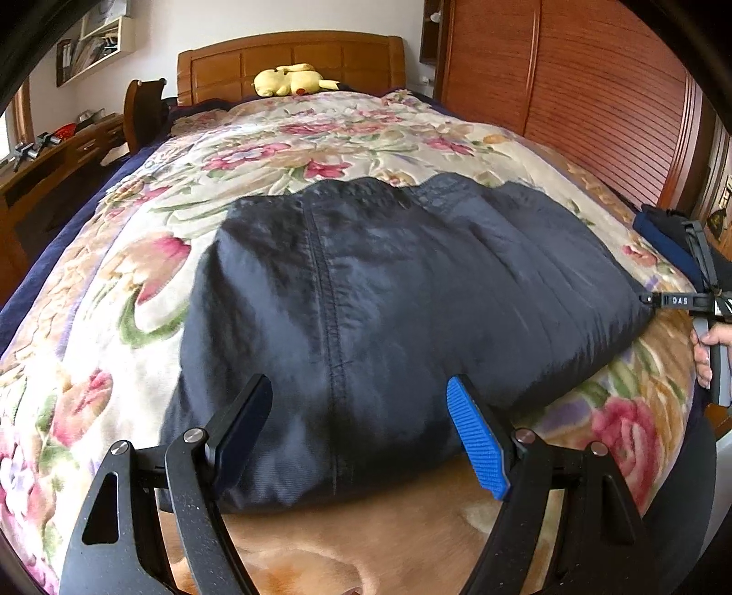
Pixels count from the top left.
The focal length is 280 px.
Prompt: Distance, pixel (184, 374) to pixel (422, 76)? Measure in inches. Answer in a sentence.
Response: The distance is about 73.3 inches.

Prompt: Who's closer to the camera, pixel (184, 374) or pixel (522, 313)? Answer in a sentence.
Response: Pixel (184, 374) is closer.

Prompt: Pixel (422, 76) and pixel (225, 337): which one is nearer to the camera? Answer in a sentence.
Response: Pixel (225, 337) sits closer.

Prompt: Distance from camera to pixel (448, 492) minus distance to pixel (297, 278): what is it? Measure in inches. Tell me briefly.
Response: Something like -1.9 inches.

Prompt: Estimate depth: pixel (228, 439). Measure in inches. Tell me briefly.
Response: 2.7 inches from the camera.

